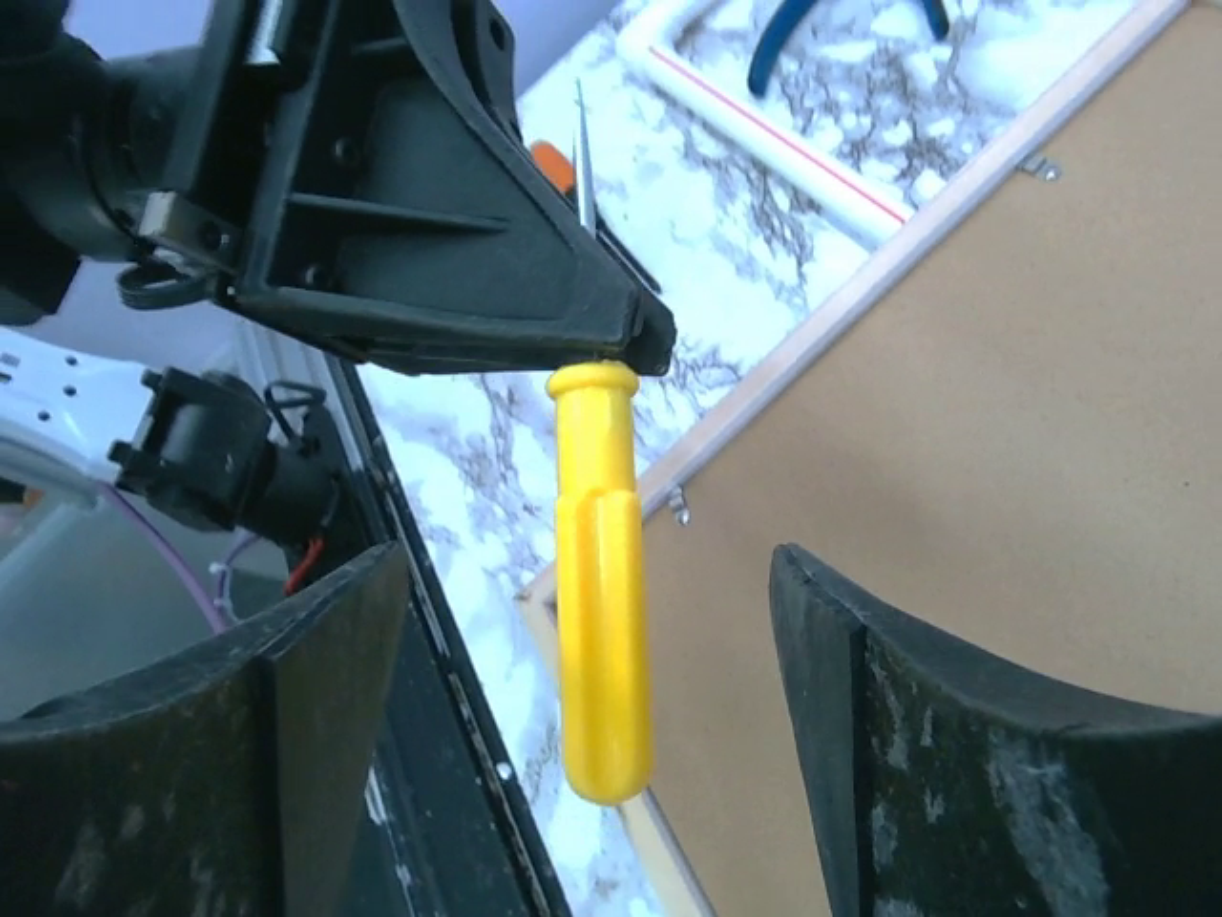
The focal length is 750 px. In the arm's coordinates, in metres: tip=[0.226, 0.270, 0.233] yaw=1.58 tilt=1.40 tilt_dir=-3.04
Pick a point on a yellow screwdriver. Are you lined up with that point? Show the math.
Yellow screwdriver: pixel (600, 577)
Going straight down, the gripper lands at: (587, 562)
Error right in the image ≈ 0.009 m
Error up in the image ≈ -0.008 m
Image right, in the arm's axes = (cos(yaw), sin(yaw)) = (cos(1.58), sin(1.58)) = (-0.009, 1.000)
Image up, in the arm's axes = (-sin(yaw), cos(yaw)) = (-1.000, -0.009)
Move = error right · image right + error up · image up = 0.009 · (-0.009, 1.000) + (-0.008) · (-1.000, -0.009) = (0.008, 0.009) m
New position = tip + move = (0.226, 0.270) + (0.008, 0.009) = (0.234, 0.279) m
Length of the move = √(0.008² + 0.009²) = 0.012 m
Lined up (within 0.02 m)? 0.012 < 0.02, so yes
